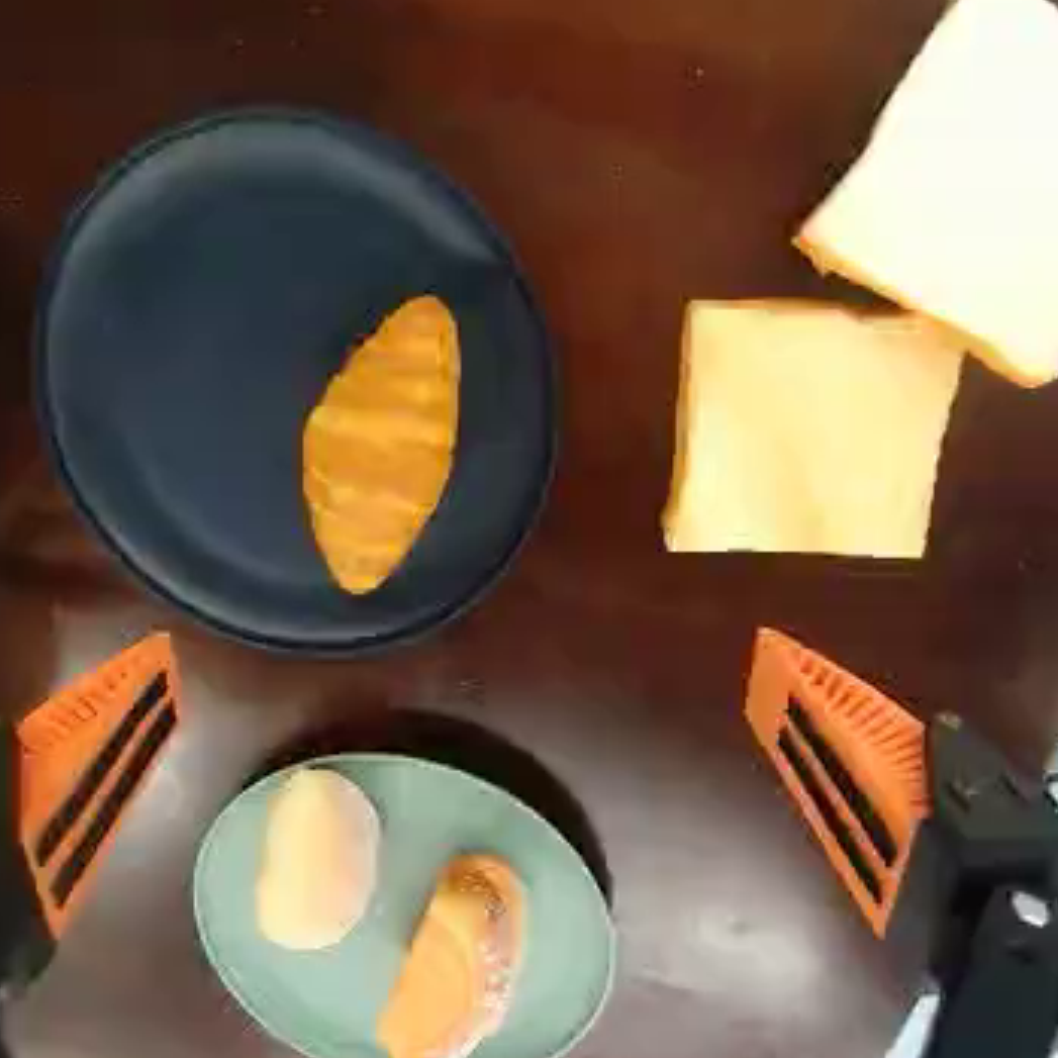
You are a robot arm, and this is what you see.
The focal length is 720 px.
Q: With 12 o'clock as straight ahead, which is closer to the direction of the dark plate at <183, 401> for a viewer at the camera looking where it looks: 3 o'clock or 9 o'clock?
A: 9 o'clock
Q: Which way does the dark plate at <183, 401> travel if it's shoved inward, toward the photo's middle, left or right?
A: right
